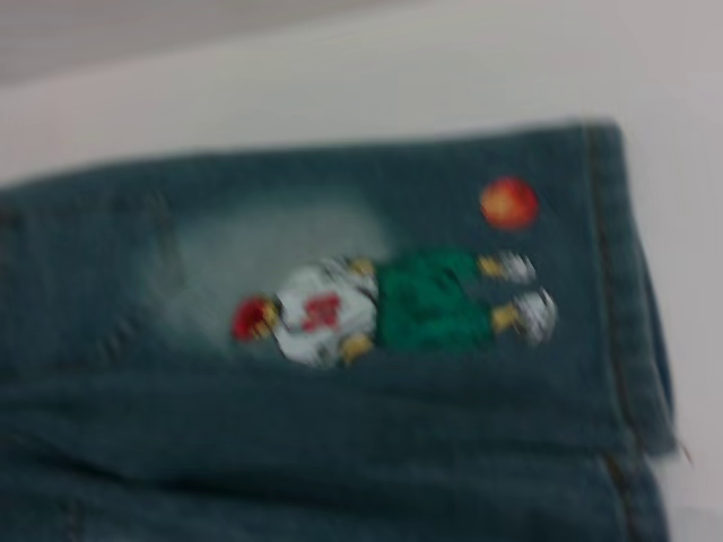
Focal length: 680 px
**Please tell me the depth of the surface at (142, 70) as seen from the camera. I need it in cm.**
About 53.0 centimeters from the camera.

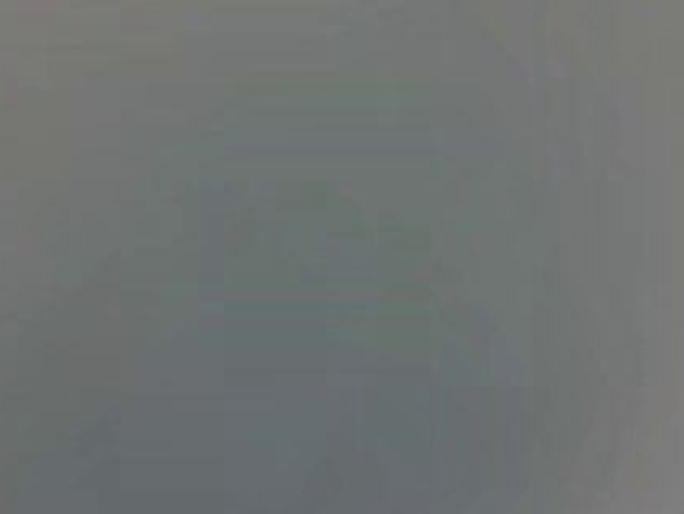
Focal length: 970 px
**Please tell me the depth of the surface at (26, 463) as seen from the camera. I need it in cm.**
About 40.7 centimeters from the camera.

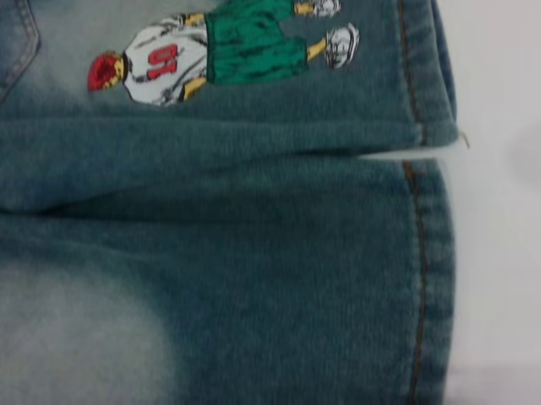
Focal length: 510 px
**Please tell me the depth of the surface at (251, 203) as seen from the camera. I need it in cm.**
About 25.3 centimeters from the camera.

